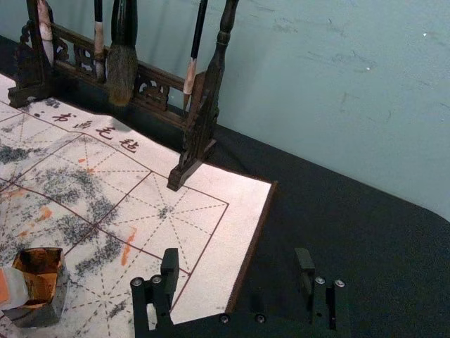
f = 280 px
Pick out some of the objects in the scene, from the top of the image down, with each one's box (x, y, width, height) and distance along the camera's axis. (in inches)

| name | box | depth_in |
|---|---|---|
| dark wooden brush stand | [8, 0, 230, 191] | 16.6 |
| calligraphy brush | [106, 0, 32, 106] | 11.3 |
| calligraphy brush | [183, 0, 24, 111] | 11.1 |
| calligraphy brush | [94, 0, 11, 82] | 12.5 |
| calligraphy brush | [37, 0, 17, 66] | 12.7 |
| white calligraphy felt mat | [0, 75, 275, 263] | 11.3 |

